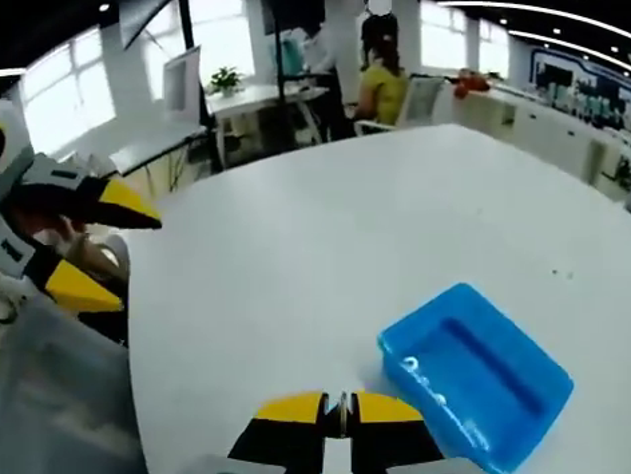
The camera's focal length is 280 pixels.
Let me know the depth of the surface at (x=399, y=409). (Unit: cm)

Around 8.0 centimetres

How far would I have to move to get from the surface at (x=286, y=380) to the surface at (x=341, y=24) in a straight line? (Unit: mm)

Around 4545 millimetres

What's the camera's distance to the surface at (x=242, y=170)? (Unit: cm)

Around 70.2 centimetres

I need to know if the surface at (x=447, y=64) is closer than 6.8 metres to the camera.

Yes

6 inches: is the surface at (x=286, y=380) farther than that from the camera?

Yes

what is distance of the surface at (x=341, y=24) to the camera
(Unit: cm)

Around 333.8 centimetres

